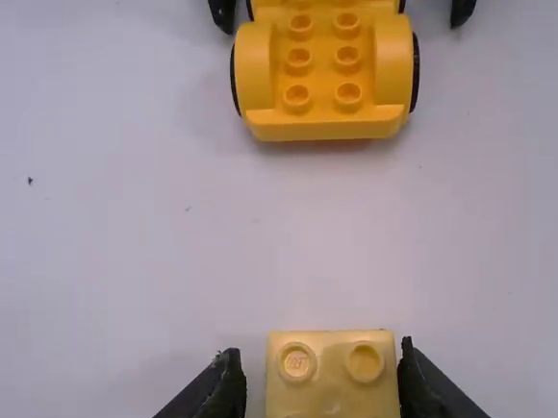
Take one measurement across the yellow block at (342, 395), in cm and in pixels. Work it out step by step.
Physical span ≈ 3.1 cm
Edges: (266, 395), (397, 395)
Apparent span = 397 - 266 = 131 px
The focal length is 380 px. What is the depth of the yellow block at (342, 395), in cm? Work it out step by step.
Distance = focal length × physical span / apparent span = 380 × 3.1 / 131 = 9.0 cm
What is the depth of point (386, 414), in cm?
8.6
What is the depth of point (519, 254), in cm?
11.8
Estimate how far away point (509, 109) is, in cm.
13.8
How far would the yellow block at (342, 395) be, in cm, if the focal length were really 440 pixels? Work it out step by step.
Distance = focal length × physical span / apparent span = 440 × 3.1 / 131 = 10.4 cm
